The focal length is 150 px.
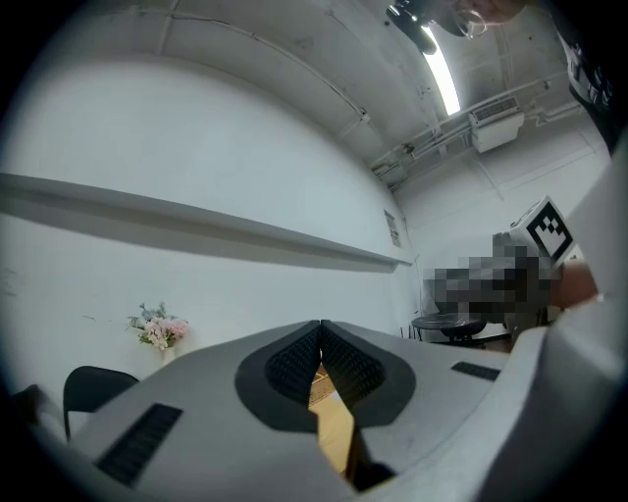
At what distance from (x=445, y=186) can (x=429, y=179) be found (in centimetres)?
37.7

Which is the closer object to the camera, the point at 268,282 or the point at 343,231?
the point at 268,282

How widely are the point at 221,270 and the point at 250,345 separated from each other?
73.0cm

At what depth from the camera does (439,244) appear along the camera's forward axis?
6.907ft

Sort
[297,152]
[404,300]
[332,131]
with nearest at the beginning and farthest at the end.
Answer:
[297,152]
[332,131]
[404,300]

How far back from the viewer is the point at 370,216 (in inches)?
64.32

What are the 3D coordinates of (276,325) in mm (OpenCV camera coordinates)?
(-218, 421, 751)

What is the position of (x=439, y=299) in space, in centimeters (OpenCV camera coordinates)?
(179.7, 73.8, 173.0)

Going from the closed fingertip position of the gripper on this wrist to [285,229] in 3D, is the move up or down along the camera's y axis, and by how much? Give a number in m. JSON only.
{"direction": "up", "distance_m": 0.160}

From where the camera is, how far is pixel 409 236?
2.548 meters

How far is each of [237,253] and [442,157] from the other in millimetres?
3663

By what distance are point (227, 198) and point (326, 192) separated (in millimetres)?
788

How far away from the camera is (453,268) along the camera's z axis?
6.091 feet

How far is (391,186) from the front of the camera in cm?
290.5

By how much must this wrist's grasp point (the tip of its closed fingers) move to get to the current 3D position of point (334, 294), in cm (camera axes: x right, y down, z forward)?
(13.5, 30.1, 100.6)

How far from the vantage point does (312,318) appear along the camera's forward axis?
91.8cm

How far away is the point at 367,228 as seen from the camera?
58.30 inches

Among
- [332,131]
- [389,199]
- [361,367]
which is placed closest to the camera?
[361,367]

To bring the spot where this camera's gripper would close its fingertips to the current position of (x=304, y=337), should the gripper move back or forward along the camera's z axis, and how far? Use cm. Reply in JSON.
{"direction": "back", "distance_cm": 2.6}

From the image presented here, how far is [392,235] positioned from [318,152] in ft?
4.816

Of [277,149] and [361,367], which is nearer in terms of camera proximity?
[361,367]

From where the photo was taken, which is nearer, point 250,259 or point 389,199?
point 250,259

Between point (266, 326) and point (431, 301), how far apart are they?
8.469ft

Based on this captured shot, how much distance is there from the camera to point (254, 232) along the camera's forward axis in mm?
801

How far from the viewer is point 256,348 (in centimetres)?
6.6

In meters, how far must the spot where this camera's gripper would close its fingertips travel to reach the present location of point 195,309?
0.715

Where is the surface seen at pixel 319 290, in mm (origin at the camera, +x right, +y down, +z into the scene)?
(26, 297, 1029)
